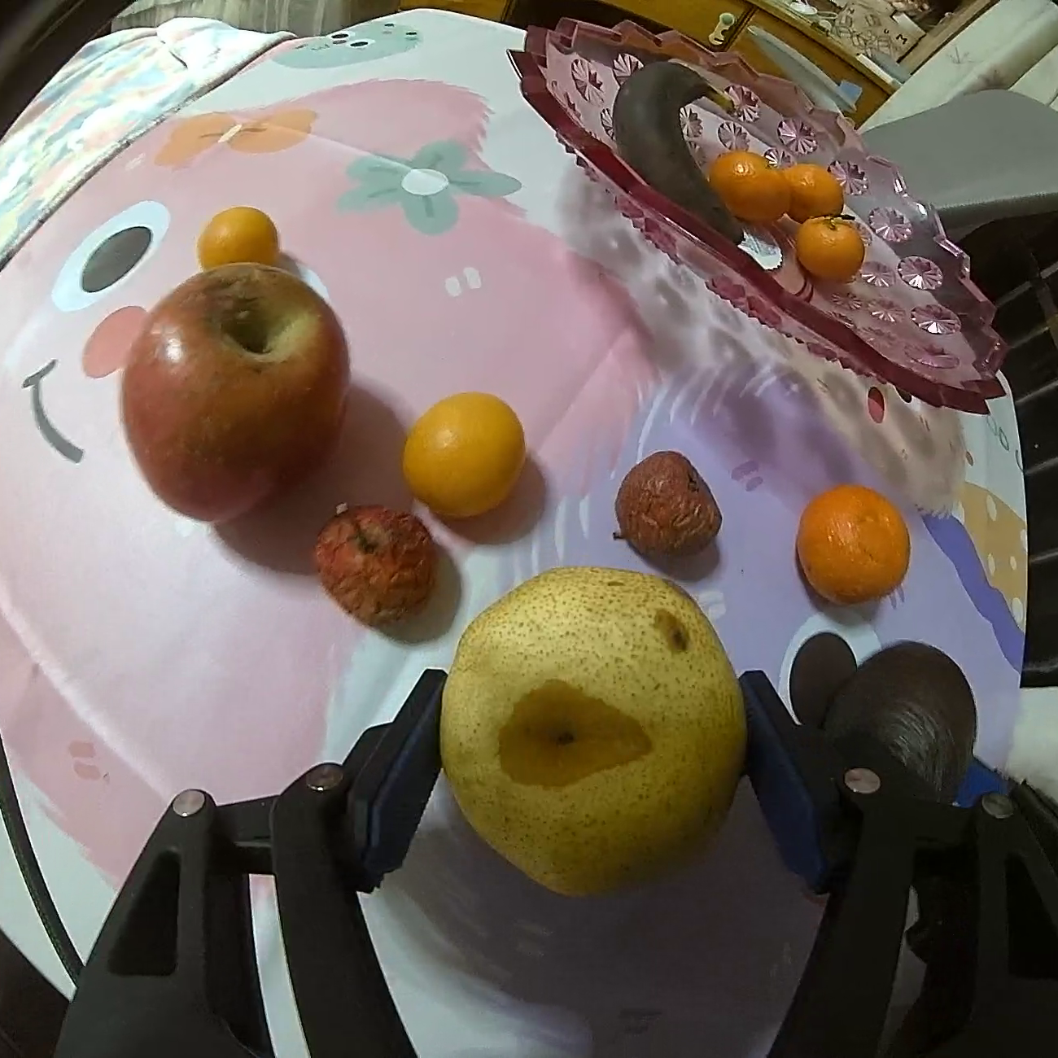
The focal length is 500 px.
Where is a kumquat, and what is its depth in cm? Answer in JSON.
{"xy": [465, 454], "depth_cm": 11.9}
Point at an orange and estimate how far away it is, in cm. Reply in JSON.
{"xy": [853, 544], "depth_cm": 14.9}
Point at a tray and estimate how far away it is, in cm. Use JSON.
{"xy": [916, 310], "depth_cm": 20.8}
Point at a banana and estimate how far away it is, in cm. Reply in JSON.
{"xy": [664, 139], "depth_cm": 16.9}
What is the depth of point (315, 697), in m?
0.118
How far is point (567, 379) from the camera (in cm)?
16.5
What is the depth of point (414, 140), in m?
0.172
